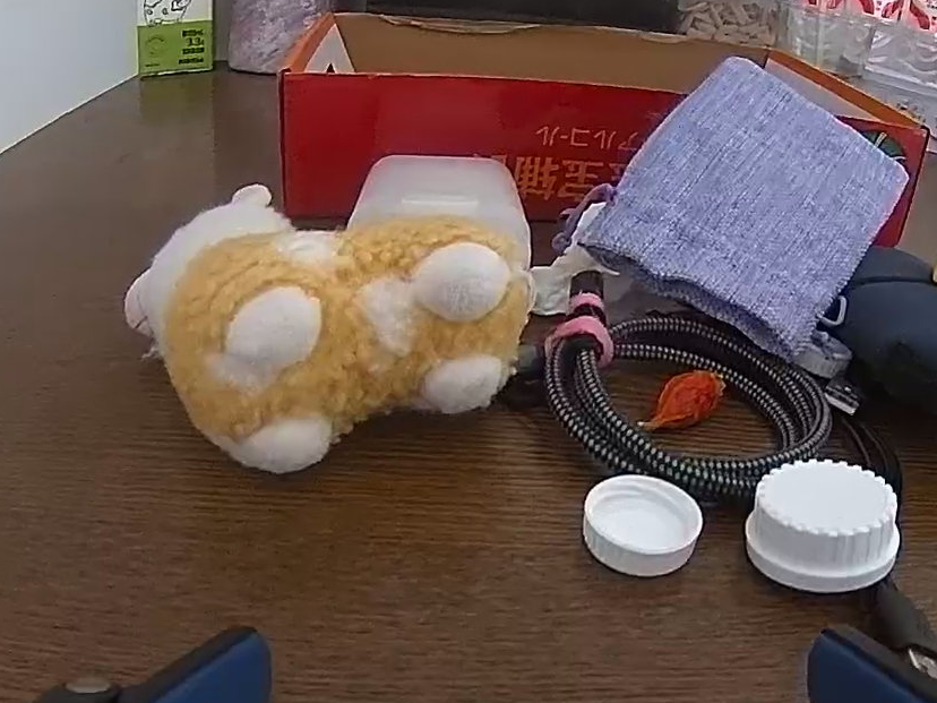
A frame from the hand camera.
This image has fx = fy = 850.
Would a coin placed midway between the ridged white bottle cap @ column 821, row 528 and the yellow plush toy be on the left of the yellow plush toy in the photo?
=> No
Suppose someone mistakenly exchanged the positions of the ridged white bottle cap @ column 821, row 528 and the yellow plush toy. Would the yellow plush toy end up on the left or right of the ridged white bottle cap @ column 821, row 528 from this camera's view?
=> Right
